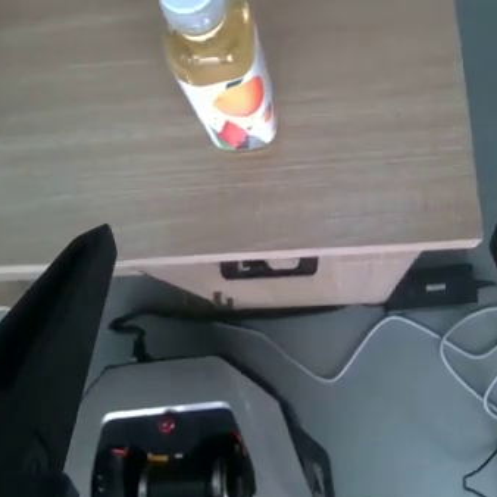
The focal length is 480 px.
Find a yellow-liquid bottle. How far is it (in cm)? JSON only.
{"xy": [211, 38], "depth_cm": 30.2}
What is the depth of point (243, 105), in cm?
35.8
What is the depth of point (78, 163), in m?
0.461
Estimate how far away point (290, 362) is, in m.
1.124
